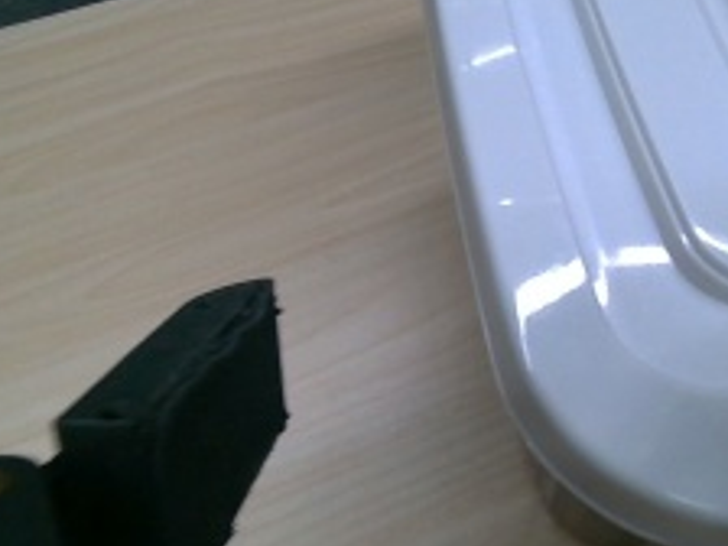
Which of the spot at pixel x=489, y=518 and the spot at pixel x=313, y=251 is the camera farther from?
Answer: The spot at pixel x=313, y=251.
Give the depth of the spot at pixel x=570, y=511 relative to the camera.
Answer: 223 millimetres.
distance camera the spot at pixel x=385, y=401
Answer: 253 millimetres.
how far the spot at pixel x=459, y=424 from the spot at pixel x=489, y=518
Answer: 34 millimetres.
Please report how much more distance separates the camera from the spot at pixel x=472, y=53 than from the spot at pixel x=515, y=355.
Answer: 53 millimetres.
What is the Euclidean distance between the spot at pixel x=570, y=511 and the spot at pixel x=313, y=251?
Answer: 142 millimetres.
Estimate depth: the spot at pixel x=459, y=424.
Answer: 245 millimetres.
